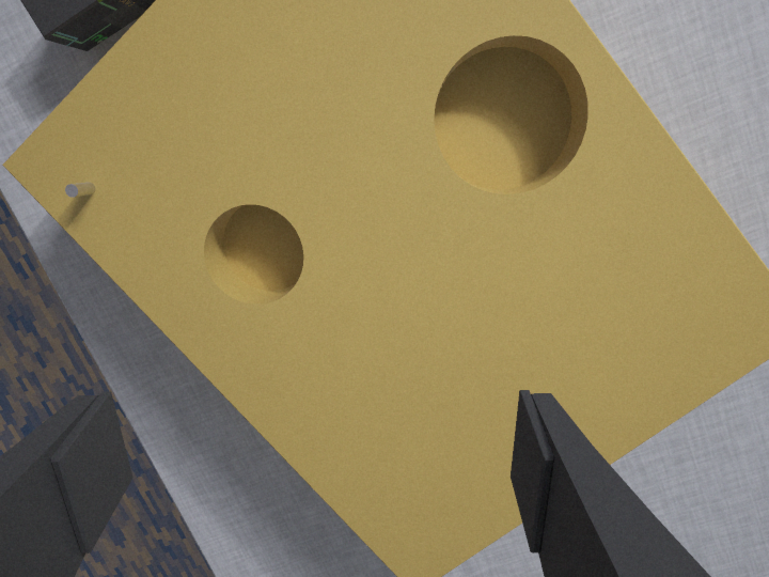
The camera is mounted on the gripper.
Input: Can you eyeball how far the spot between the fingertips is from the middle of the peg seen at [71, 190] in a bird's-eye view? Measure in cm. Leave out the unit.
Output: 10
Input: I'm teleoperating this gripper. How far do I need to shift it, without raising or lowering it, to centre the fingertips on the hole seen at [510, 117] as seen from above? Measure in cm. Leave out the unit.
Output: 7
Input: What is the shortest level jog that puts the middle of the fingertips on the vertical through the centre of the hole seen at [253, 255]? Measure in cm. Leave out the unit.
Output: 4
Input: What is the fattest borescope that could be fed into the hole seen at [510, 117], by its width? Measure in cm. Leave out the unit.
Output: 5
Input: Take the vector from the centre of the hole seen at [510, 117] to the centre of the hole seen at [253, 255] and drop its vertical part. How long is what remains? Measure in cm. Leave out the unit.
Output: 9
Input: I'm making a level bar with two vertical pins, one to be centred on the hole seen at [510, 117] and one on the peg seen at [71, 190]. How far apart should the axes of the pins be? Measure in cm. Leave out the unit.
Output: 14
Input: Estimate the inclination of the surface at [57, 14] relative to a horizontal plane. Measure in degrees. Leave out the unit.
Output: 0
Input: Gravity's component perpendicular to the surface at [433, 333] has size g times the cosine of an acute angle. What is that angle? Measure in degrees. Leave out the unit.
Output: 0
